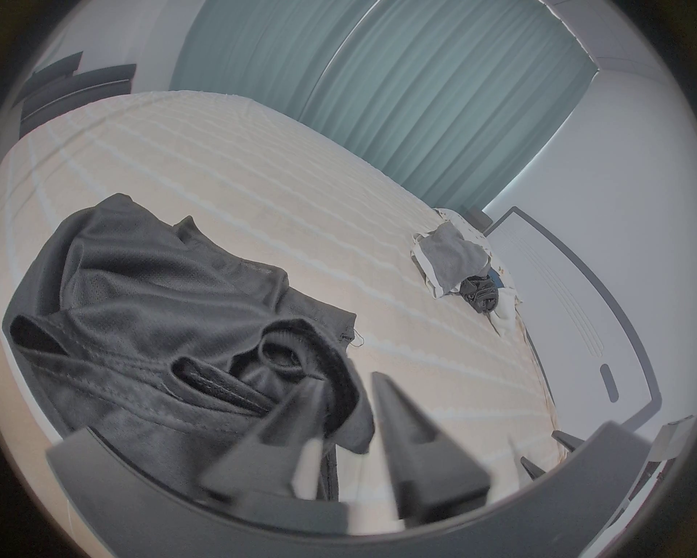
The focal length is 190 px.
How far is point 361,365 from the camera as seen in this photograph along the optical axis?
0.613ft

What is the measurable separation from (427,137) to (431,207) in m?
0.595

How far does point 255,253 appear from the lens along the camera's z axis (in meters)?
0.203

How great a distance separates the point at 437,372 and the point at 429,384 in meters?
0.031

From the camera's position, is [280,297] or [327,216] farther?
[327,216]

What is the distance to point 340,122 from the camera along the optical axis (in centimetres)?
119.5

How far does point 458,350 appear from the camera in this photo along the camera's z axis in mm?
302

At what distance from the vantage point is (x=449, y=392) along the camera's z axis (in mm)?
224

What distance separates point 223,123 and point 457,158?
1573 mm

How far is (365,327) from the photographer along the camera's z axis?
22.2 centimetres

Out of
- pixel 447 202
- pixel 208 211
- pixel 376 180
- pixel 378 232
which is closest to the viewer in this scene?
pixel 208 211

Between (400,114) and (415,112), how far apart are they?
0.113 meters

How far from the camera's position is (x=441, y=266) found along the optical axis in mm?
393

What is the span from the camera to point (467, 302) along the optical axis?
48.1 centimetres

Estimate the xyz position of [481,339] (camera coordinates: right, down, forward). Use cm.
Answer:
(32.4, 14.4, 38.5)

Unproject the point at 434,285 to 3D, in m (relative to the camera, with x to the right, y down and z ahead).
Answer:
(0.186, 0.013, 0.378)

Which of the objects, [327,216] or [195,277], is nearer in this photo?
[195,277]

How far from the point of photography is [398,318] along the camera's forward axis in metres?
0.265

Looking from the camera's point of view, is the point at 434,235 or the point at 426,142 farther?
the point at 426,142

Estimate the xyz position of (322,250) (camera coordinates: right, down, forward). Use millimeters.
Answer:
(-35, -41, 269)

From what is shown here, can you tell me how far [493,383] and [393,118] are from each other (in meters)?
1.636

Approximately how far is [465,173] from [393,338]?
168.3 centimetres

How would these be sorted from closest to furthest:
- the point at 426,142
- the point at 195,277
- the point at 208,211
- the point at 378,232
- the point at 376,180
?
1. the point at 195,277
2. the point at 208,211
3. the point at 378,232
4. the point at 376,180
5. the point at 426,142
